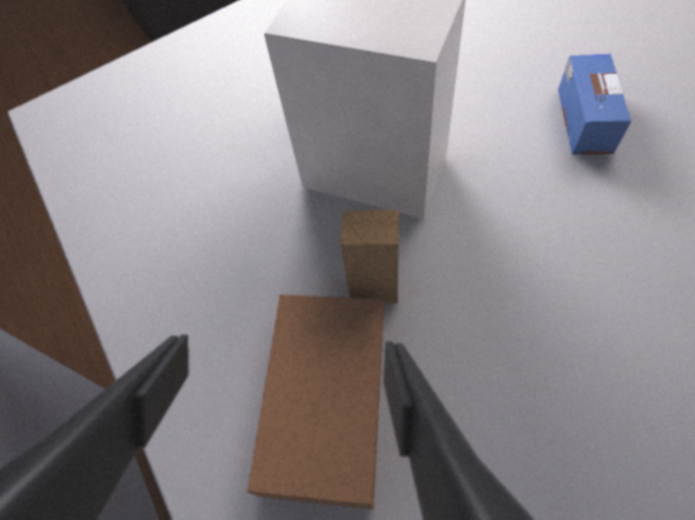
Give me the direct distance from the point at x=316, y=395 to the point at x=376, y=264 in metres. 0.112
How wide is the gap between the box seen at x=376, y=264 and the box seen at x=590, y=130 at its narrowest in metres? 0.224
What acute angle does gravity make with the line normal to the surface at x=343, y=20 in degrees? 0
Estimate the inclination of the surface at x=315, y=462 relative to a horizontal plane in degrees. 0
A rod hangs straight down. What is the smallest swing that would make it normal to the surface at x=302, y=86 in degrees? 90
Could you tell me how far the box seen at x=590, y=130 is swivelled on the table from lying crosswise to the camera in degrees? 87
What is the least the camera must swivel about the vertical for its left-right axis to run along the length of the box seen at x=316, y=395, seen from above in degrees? 85
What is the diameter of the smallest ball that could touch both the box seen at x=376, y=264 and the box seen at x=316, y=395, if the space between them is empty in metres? 0.011
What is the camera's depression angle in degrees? 61
